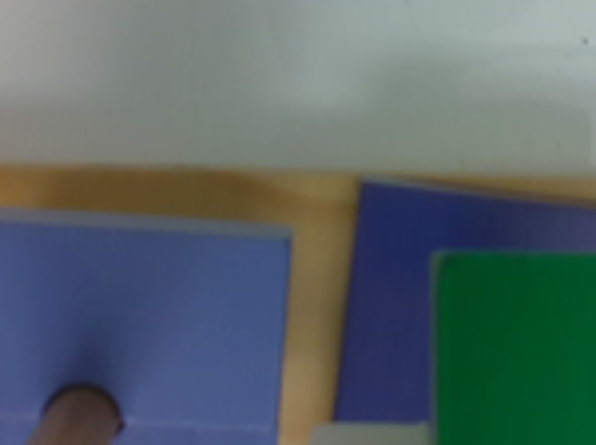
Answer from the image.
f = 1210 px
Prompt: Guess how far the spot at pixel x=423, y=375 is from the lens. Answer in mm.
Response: 301 mm

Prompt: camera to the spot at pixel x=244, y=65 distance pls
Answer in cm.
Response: 32.4 cm

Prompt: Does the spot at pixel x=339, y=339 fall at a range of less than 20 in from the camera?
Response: yes

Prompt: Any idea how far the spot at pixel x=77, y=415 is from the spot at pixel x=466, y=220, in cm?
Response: 11.0 cm

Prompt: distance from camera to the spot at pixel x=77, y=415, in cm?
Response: 22.9 cm

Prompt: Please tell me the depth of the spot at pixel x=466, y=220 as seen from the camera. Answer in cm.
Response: 29.6 cm

